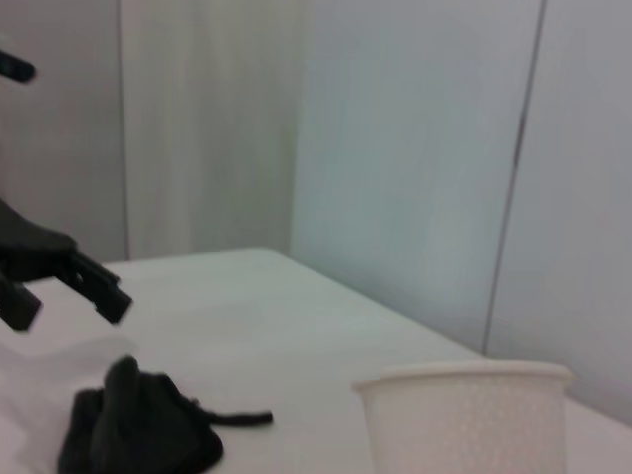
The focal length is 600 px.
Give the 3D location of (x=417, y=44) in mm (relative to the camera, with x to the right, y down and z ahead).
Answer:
(111, -210, 662)

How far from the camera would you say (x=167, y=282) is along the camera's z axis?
715 millimetres

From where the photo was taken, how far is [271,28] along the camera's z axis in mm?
1174

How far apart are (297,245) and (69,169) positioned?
117.5cm

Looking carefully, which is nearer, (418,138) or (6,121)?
(418,138)

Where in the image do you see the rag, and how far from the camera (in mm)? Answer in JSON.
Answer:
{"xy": [137, 430], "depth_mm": 385}

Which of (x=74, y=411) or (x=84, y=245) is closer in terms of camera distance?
(x=74, y=411)

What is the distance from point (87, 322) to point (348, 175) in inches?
14.17

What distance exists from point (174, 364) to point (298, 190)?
41.4cm

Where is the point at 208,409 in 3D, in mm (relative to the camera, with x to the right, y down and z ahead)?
(-79, 126, 446)

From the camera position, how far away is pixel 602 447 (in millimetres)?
430

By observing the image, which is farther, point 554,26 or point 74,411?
point 554,26

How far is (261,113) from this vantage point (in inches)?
48.19

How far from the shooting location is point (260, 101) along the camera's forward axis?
4.017ft

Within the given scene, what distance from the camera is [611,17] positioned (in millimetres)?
483

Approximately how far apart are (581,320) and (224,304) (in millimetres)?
354

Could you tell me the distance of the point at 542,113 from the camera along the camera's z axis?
0.539 meters

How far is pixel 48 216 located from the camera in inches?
70.96
